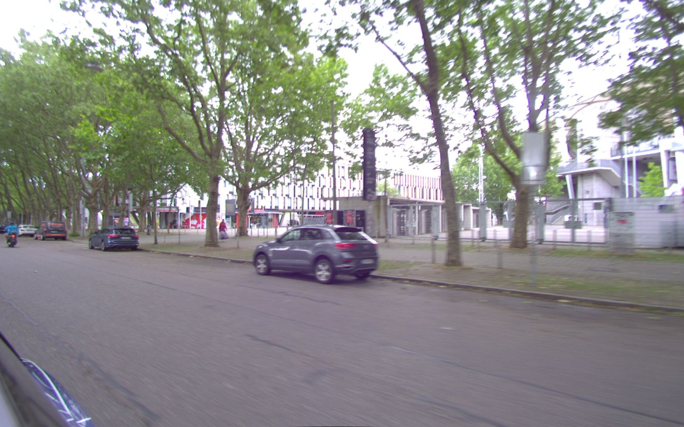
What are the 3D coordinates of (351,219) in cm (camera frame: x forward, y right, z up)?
(2816, 120, -54)

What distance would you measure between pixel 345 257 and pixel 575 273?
6.47 meters

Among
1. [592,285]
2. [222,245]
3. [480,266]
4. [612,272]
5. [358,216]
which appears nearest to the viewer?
[592,285]

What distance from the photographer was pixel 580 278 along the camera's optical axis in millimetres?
9077

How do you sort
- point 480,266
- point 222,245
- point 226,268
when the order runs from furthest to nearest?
point 222,245 > point 226,268 > point 480,266

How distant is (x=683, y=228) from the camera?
664 inches

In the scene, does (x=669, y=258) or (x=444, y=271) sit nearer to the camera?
(x=444, y=271)

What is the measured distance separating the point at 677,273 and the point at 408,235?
21.5 meters

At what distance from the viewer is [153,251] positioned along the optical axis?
2070 centimetres

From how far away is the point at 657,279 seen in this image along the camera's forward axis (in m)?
8.49

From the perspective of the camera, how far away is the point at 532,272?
32.9 feet

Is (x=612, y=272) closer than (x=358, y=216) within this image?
Yes

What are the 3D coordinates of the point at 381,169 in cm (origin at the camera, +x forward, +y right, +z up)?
(2390, 297, 278)

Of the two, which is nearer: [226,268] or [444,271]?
[444,271]

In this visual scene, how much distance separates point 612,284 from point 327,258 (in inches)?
266

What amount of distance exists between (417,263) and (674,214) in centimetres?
1424

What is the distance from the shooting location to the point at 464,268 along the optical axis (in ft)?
34.4

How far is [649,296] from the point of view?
6.97 meters

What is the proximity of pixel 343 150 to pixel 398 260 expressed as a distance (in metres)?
14.7

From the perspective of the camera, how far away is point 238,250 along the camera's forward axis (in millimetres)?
19530

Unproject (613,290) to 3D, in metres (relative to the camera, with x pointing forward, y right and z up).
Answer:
(7.55, 5.87, -1.62)

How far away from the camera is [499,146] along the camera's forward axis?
59.2ft

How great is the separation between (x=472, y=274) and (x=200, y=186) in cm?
3730
